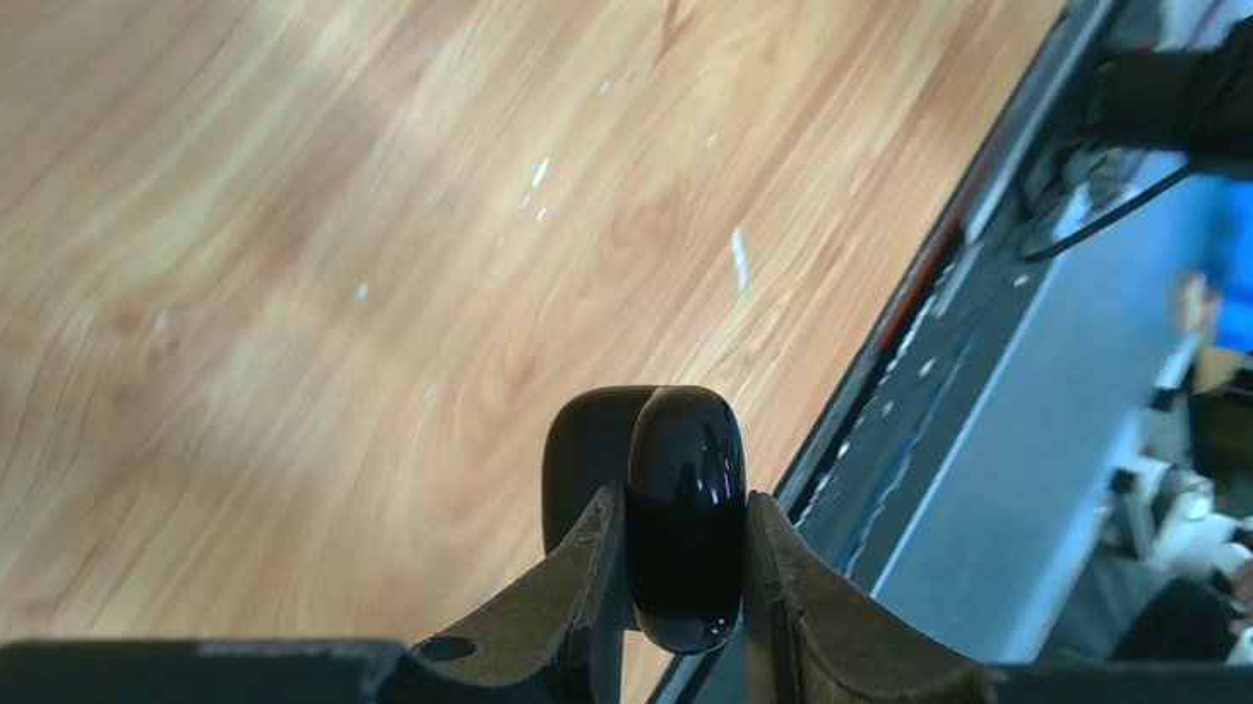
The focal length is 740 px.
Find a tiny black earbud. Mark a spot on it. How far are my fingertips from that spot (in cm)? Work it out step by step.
Where the fingertips would meet: at (689, 505), depth ≈ 14.9 cm
Tiny black earbud: at (685, 458), depth ≈ 13.3 cm
Forward = object depth - fingertip depth = 13.3 - 14.9 = -1.6 cm
Right of the fingertips ≈ 0.0 cm
Down from the fingertips ≈ -1.0 cm
Straight-line distance = √(forward² + right² + down²) = √((-1.6)² + 0.0² + (-1.0)²) = 1.9 cm
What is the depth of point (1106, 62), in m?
0.479
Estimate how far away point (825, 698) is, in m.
0.062
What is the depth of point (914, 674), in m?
0.069
